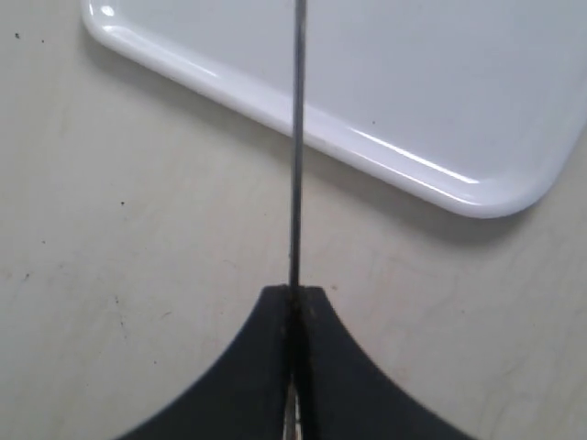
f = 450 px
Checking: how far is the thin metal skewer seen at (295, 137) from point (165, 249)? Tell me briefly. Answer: Just about 9.1 cm.
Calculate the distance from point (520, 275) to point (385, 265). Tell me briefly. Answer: Approximately 5.7 cm.
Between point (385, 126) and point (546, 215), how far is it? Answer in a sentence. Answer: It comes to 7.9 cm.
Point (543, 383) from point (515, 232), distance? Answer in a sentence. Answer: They're about 6.4 cm apart.
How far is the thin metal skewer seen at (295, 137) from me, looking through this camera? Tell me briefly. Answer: Close to 22.0 cm.
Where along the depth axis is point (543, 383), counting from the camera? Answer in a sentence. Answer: I'd estimate 19.1 cm.
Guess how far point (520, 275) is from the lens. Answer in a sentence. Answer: That's 19.6 cm.
